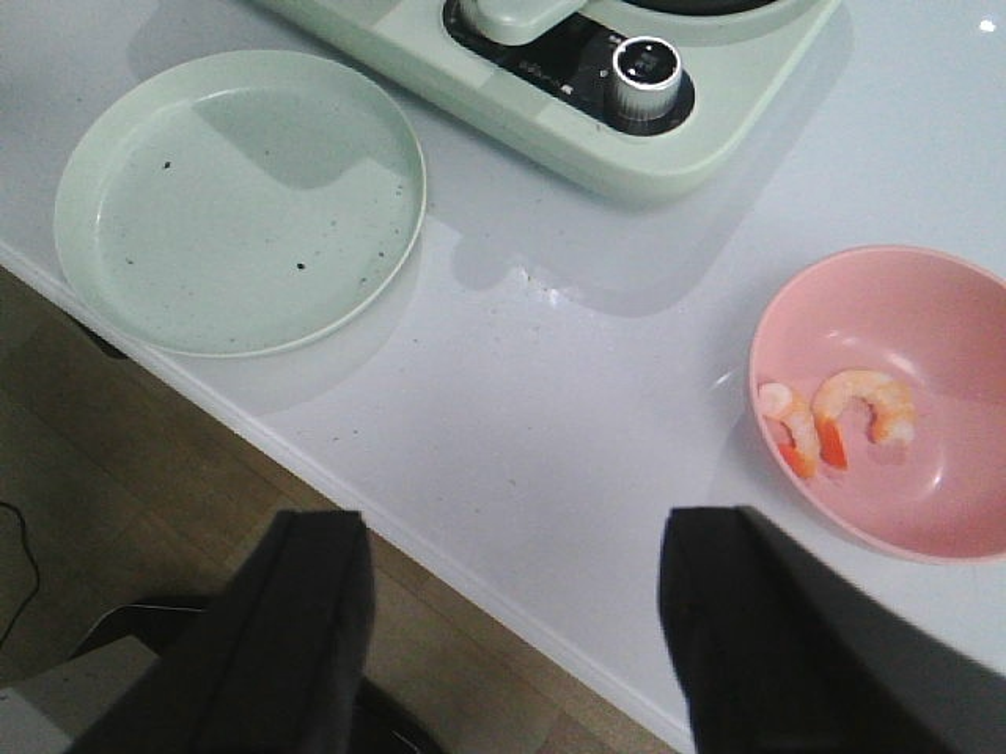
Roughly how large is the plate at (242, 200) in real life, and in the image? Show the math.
True size: about 18.5 cm
Edge pixels: (55, 203), (423, 203)
Size in pixels = 423 - 55 = 368 px
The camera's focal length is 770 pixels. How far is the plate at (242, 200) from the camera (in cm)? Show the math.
Distance from the camera = focal length * true size / size in pixels = 770 * 18.5 / 368 = 38.7 cm
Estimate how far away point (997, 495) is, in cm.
32.5
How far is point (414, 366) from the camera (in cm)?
38.0
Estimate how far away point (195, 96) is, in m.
0.436
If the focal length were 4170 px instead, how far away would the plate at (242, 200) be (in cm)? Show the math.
Distance from the camera = focal length * true size / size in pixels = 4170 * 18.5 / 368 = 209.6 cm
